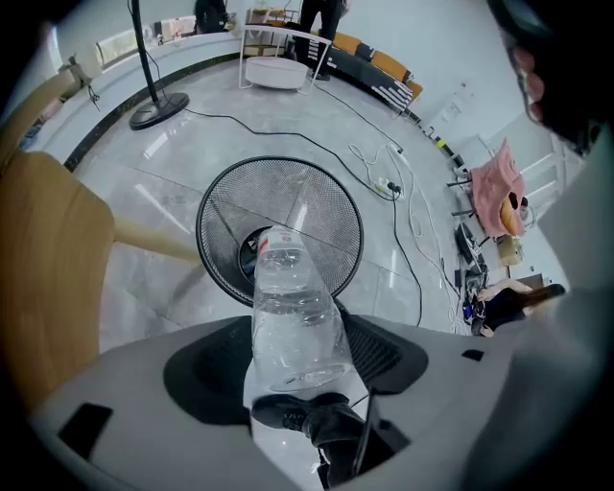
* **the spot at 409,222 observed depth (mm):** 682
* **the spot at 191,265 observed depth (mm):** 368
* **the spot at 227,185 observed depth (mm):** 200
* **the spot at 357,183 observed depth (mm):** 640
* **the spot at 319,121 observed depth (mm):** 724
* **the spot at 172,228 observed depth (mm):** 368
